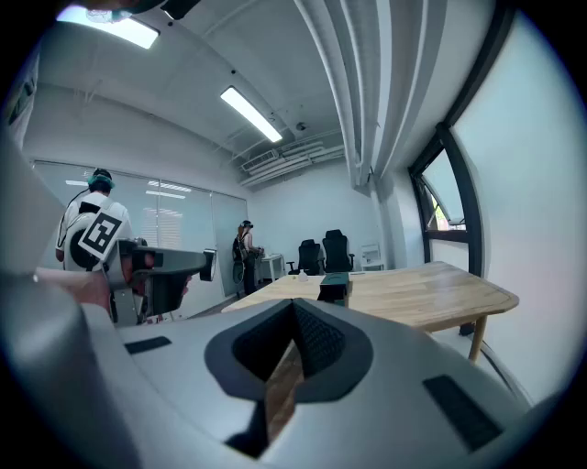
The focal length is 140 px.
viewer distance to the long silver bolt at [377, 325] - long silver bolt not visible
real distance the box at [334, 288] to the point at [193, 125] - 3.59 meters
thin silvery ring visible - NO
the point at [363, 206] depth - 2.79 meters
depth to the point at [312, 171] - 3.26 meters
